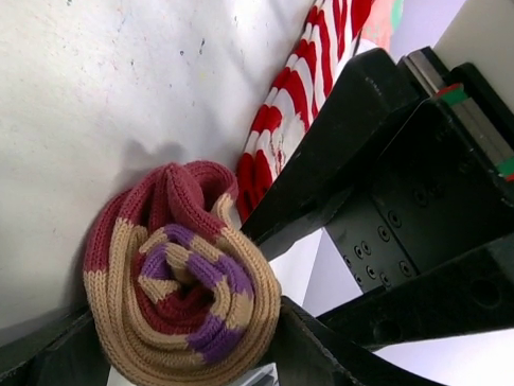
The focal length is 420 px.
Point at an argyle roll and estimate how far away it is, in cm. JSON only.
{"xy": [184, 293], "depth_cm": 12.8}
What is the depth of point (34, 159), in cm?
10.4
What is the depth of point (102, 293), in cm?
12.4
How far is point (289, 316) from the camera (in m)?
0.12
